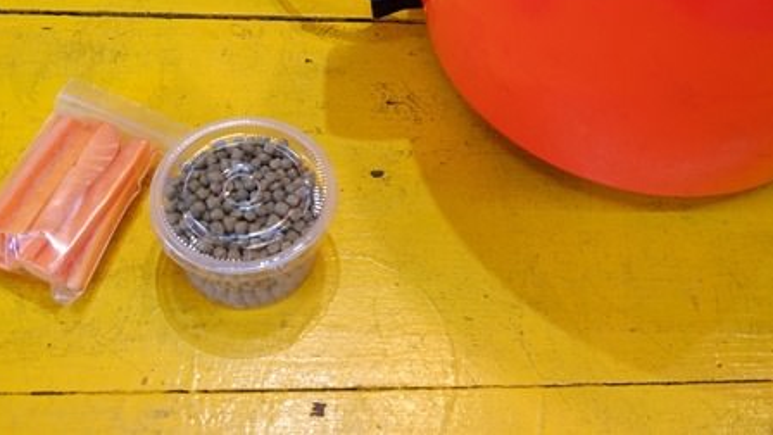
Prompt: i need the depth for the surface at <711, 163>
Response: approx. 59.4 centimeters

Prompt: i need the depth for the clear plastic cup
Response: approx. 59.4 centimeters

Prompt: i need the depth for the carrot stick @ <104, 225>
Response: approx. 61.0 centimeters

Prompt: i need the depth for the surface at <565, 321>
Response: approx. 60.5 centimeters

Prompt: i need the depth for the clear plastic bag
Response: approx. 61.0 centimeters

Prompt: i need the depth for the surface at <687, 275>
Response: approx. 62.5 centimeters

